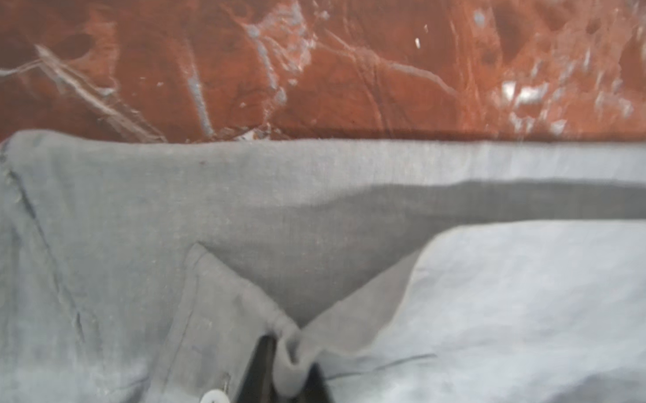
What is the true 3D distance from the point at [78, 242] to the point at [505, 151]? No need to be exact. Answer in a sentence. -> In the real scene, the point at [78, 242] and the point at [505, 151] are separated by 7 in, point to point.
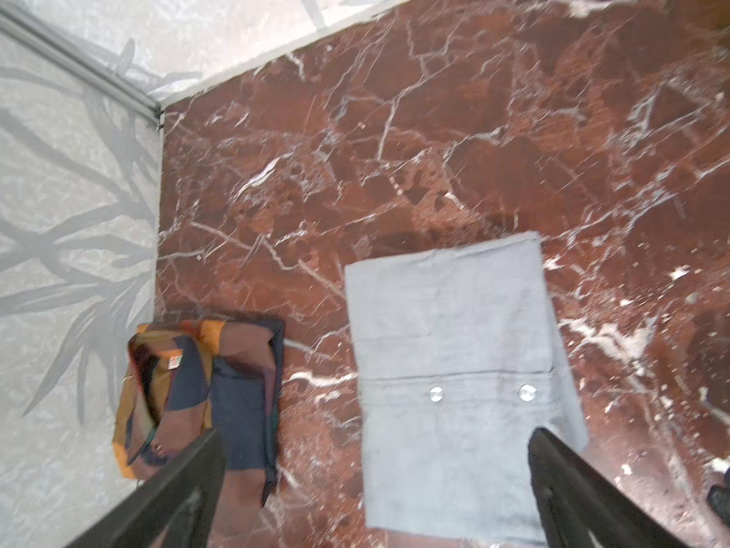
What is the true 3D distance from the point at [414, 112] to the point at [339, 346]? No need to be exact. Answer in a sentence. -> In the real scene, the point at [414, 112] and the point at [339, 346] are separated by 12 in, point to point.
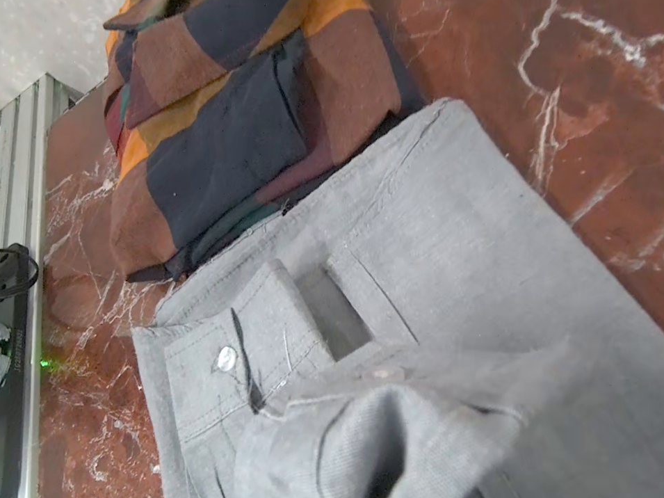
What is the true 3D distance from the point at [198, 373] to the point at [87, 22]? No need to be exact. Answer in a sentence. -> In the real scene, the point at [198, 373] and the point at [87, 22] are separated by 17 in, point to point.
